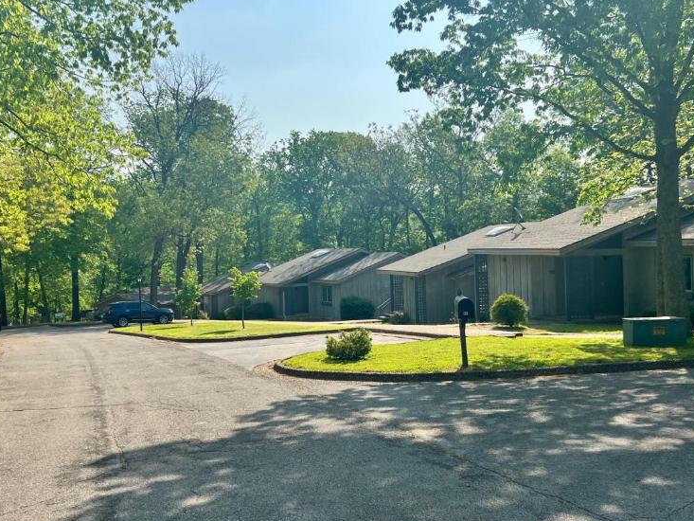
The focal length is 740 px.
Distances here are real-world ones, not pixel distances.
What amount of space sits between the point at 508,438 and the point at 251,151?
5960 centimetres

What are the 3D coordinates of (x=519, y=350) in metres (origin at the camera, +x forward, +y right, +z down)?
(17.41, 4.00, 2.08)

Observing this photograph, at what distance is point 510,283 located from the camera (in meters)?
32.4

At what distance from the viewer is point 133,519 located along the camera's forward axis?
239 inches

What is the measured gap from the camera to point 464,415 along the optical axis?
33.7 feet

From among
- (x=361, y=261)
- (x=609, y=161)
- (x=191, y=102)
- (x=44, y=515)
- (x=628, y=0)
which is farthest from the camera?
(x=191, y=102)

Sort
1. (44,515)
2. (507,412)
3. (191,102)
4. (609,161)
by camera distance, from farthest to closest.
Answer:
(191,102) → (609,161) → (507,412) → (44,515)

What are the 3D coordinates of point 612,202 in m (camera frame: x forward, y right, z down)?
(33.96, 12.01, -2.65)

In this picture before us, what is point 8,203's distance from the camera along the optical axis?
2583 cm

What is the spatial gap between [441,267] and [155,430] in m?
27.6

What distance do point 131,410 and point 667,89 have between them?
14.6 m

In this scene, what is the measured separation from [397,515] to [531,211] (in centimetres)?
5501

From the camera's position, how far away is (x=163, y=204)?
189 feet

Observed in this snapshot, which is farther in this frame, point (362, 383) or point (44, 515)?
point (362, 383)

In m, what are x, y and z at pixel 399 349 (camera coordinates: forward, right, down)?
(19.11, 1.33, 2.28)

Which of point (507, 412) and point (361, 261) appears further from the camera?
point (361, 261)

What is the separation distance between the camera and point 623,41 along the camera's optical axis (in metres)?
17.9

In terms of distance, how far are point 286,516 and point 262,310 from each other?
1868 inches

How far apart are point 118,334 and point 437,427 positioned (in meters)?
31.9

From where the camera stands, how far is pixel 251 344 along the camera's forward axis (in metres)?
25.1

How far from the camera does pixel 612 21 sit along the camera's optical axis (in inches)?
707

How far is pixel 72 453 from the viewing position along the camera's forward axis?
344 inches

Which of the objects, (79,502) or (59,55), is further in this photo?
(59,55)
